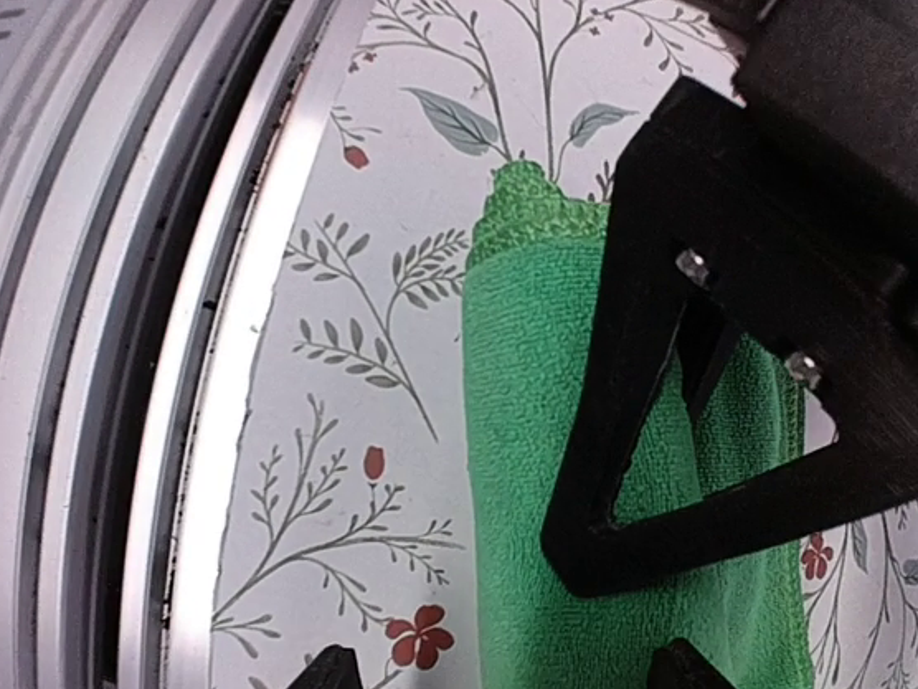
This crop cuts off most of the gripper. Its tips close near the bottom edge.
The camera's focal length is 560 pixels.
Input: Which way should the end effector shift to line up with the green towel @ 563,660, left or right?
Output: right
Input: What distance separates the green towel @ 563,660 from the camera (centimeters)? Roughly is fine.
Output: 10
